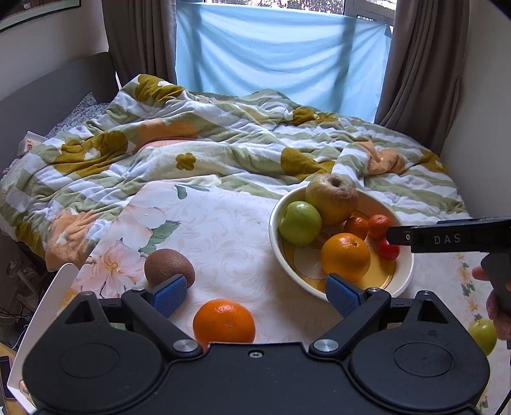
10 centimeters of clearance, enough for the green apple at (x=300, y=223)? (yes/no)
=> Yes.
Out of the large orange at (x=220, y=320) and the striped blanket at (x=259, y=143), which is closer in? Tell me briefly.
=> Looks like the large orange.
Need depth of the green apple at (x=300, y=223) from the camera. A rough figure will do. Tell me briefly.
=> 27 centimeters, roughly.
